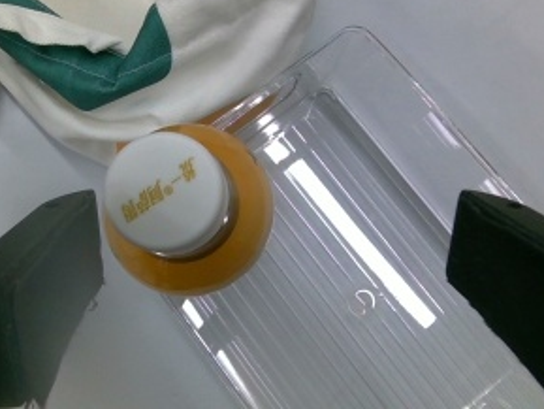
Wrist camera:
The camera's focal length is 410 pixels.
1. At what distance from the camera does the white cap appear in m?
0.098 meters
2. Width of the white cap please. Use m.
0.030 meters
